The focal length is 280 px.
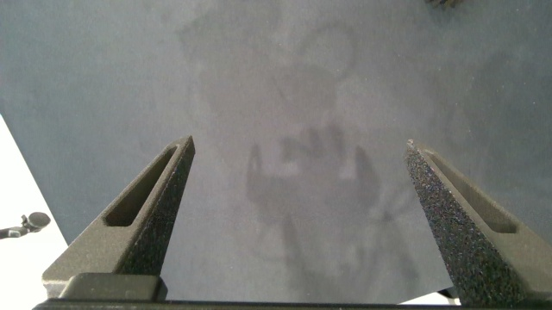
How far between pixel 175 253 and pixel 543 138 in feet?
1.268

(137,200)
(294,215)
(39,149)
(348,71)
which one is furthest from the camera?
(39,149)

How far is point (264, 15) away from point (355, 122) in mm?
138

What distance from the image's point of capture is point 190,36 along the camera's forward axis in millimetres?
281

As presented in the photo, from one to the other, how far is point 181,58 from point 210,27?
0.043m

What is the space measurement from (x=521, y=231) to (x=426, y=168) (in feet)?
0.115

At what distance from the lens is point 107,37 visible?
290 mm

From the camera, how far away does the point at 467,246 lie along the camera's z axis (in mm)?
82

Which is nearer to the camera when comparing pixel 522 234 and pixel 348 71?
pixel 522 234

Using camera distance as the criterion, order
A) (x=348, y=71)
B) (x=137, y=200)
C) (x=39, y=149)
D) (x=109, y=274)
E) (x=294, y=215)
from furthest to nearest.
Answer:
(x=39, y=149)
(x=294, y=215)
(x=348, y=71)
(x=137, y=200)
(x=109, y=274)

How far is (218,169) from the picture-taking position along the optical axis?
295mm

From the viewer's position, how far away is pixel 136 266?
0.073m

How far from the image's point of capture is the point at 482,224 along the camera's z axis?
7.8 centimetres

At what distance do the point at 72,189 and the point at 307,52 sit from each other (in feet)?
0.983

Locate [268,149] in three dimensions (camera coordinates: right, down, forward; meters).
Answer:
(-0.007, -0.005, 0.287)

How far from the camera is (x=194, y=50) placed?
0.282 metres

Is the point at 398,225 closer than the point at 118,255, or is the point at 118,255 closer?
the point at 118,255

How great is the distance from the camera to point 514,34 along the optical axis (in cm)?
24.9

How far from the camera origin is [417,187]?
0.379 ft

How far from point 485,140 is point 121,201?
1.002ft

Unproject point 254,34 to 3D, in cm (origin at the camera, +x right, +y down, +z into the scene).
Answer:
(-2.1, -11.9, 27.4)

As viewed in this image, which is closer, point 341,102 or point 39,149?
point 341,102

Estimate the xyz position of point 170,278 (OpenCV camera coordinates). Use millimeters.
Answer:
(-120, 141, 316)
